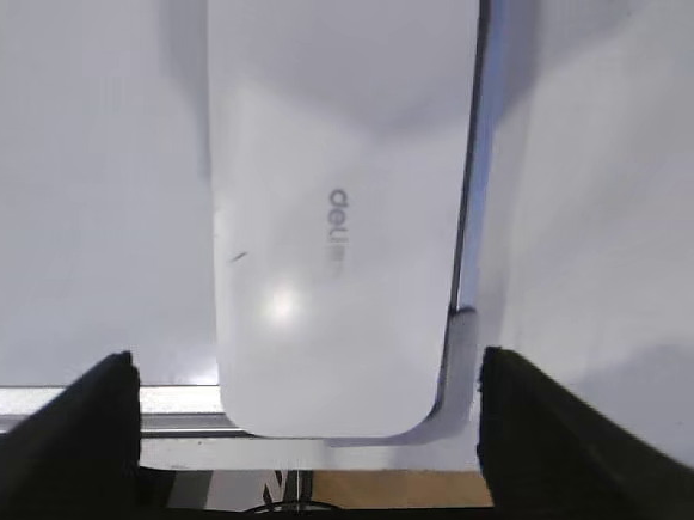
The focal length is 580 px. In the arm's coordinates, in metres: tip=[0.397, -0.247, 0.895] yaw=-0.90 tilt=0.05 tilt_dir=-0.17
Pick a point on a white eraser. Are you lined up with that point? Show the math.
White eraser: pixel (342, 215)
Going straight down, the gripper lands at: (301, 313)
Offset right in the image ≈ 0.010 m
Offset up in the image ≈ 0.027 m
Image right, in the arm's axes = (cos(yaw), sin(yaw)) = (cos(-0.90), sin(-0.90)) = (0.622, -0.783)
Image up, in the arm's axes = (-sin(yaw), cos(yaw)) = (0.783, 0.622)
Move = offset right × image right + offset up × image up = 0.010 × (0.622, -0.783) + 0.027 × (0.783, 0.622) = (0.027, 0.009) m
Goal = tip + move = (0.397, -0.247) + (0.027, 0.009) = (0.424, -0.238) m
Length of the move = √(0.027² + 0.009²) = 0.028 m
Lined up (within 0.02 m)? 0.028 ≥ 0.02, so no
